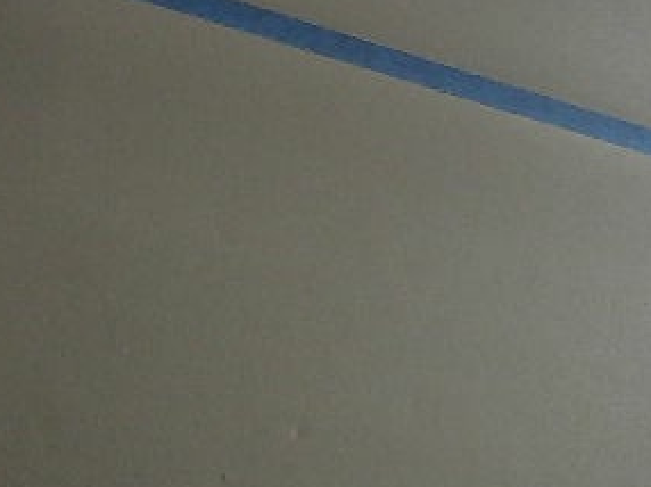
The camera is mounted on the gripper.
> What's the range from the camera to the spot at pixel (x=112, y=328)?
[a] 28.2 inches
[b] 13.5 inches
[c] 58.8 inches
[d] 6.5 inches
[b]
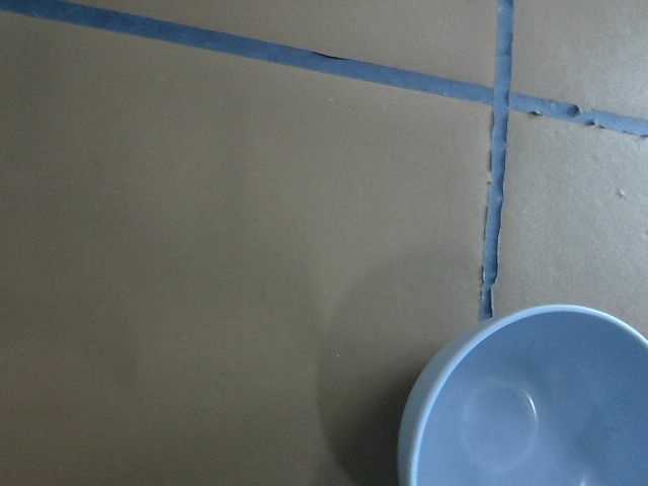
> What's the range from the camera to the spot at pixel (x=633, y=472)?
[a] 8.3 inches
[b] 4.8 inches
[a]
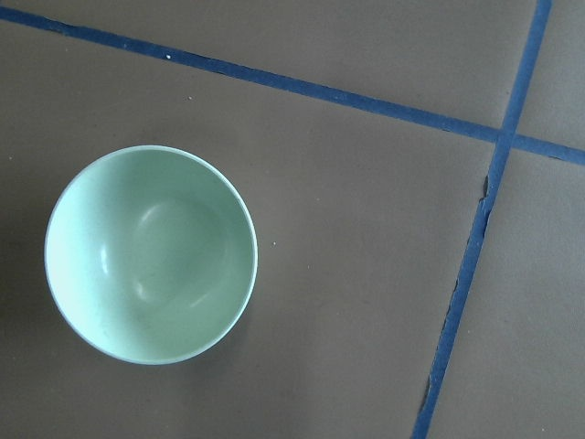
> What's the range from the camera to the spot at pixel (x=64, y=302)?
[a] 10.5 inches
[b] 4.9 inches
[a]
